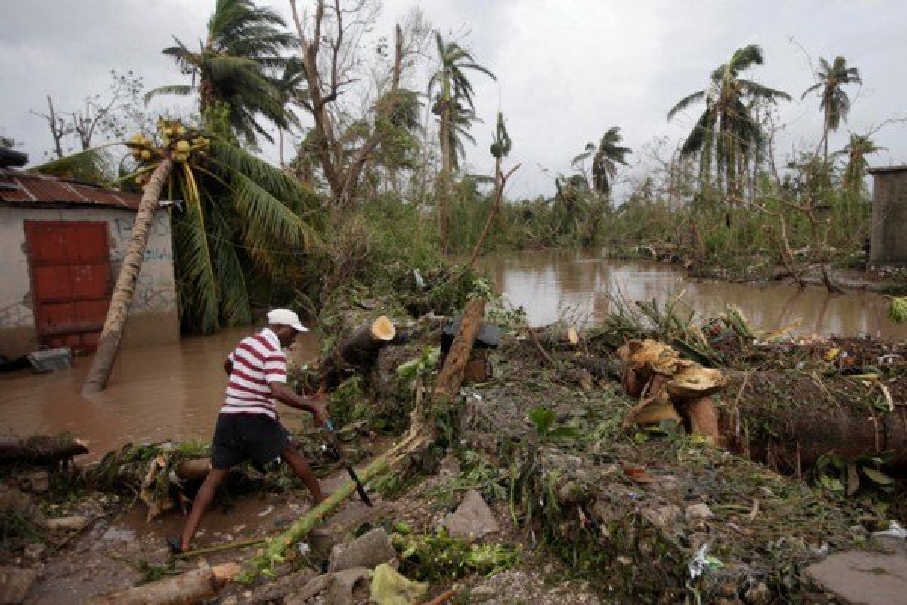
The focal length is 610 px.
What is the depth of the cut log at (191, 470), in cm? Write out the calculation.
Opposite edges: (175, 471), (211, 467)
Physical size ≈ 26.7 cm
Size in pixels = √((211 - 175)² + (471 - 467)²) = 36 px
Distance = focal length × physical size / size in pixels = 610 × 26.7 / 36 = 452.4 cm
